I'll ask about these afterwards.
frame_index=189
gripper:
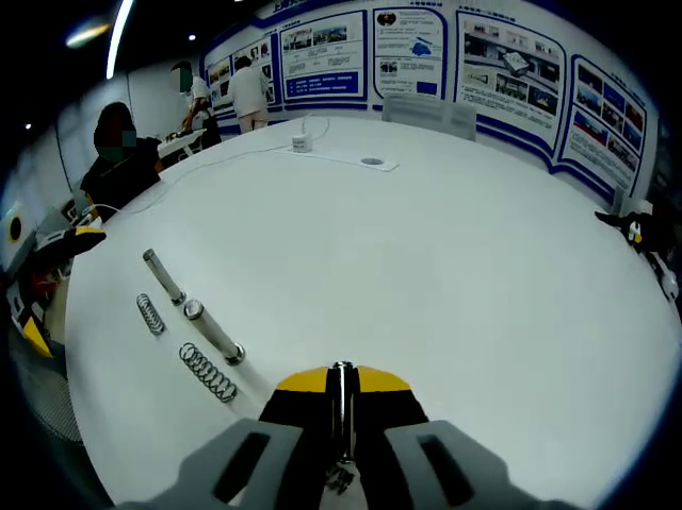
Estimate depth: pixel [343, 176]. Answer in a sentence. Along the camera's viewing axis, pixel [343, 176] is 13.5 inches out.
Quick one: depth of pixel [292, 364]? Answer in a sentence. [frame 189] The camera is separated from pixel [292, 364] by 5.2 inches.
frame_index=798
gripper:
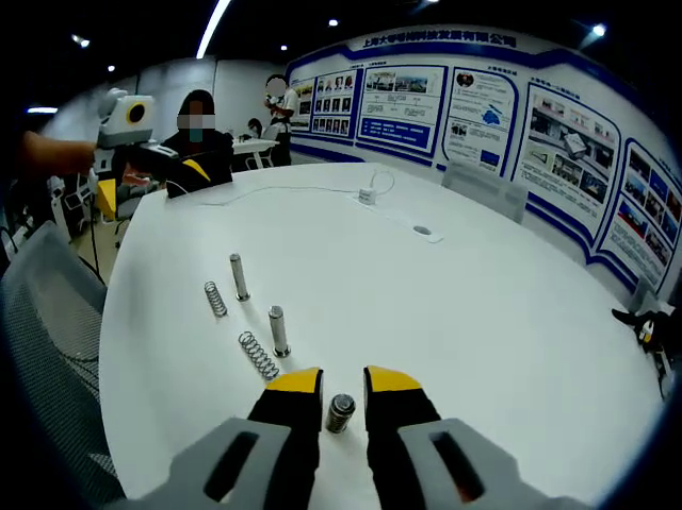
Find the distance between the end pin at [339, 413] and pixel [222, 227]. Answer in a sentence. The end pin at [339, 413] and pixel [222, 227] sit about 15.3 inches from each other.
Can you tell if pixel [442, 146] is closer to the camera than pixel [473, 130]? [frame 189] yes
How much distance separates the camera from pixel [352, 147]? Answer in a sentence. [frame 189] The camera sees pixel [352, 147] at a depth of 18.4 inches.
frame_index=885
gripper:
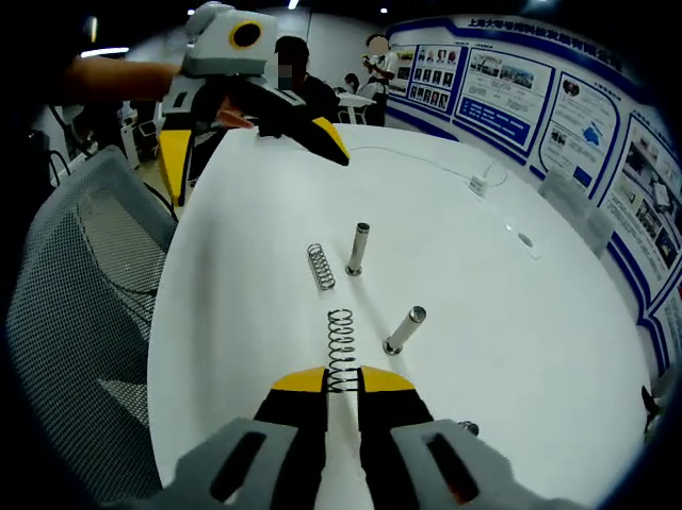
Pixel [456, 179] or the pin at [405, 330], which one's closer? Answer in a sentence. When the pin at [405, 330] and pixel [456, 179] are compared by distance to the camera, the closer is the pin at [405, 330].
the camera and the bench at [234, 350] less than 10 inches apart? yes
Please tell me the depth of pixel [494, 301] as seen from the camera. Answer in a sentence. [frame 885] The distance between the lens and pixel [494, 301] is 9.0 inches.
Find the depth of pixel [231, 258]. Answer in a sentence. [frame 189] The depth of pixel [231, 258] is 8.0 inches.
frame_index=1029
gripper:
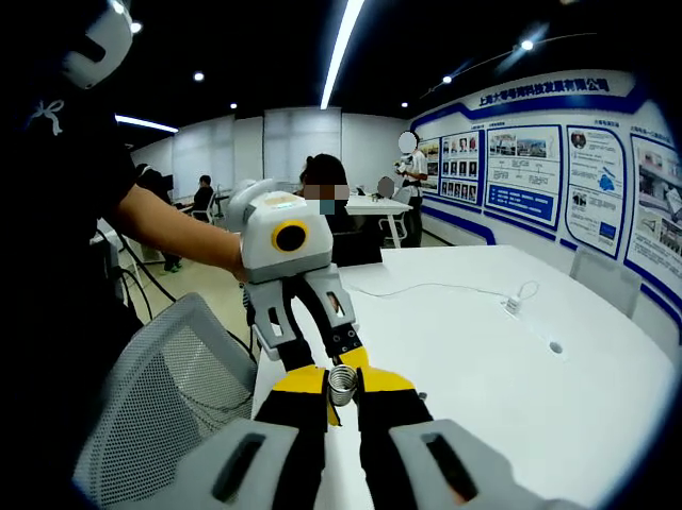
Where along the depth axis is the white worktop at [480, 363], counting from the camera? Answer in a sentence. The depth of the white worktop at [480, 363] is 12.7 inches.
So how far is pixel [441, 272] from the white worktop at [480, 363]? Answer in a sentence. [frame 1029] Going straight from pixel [441, 272] to the white worktop at [480, 363] covers 16.0 inches.
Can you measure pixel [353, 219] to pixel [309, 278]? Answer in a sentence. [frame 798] In the real scene, pixel [353, 219] and pixel [309, 278] are separated by 8.6 inches, point to point.
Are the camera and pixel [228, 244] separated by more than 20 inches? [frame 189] no
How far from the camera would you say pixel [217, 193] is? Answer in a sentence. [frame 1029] Measured from the camera, pixel [217, 193] is 160.4 inches away.
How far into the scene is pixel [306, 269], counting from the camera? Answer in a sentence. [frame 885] Relative to the camera, pixel [306, 269] sits at a depth of 9.0 inches.
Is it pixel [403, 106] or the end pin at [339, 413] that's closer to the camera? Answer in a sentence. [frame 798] Out of pixel [403, 106] and the end pin at [339, 413], closest to the camera is the end pin at [339, 413].
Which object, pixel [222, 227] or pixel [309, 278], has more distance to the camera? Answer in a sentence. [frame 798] Between pixel [222, 227] and pixel [309, 278], the one lying at greater depth is pixel [222, 227].
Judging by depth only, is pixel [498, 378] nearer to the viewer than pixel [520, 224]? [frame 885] yes
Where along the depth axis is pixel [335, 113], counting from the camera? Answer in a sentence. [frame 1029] The camera sees pixel [335, 113] at a depth of 160.0 inches.
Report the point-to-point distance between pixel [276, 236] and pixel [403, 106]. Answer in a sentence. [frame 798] The distance from pixel [276, 236] to pixel [403, 106] is 98.0 inches.
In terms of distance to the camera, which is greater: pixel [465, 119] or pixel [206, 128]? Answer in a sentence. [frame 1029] Between pixel [465, 119] and pixel [206, 128], the object deeper in the scene is pixel [206, 128].
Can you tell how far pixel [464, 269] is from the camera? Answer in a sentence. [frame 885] Measured from the camera, pixel [464, 269] is 10.2 inches away.
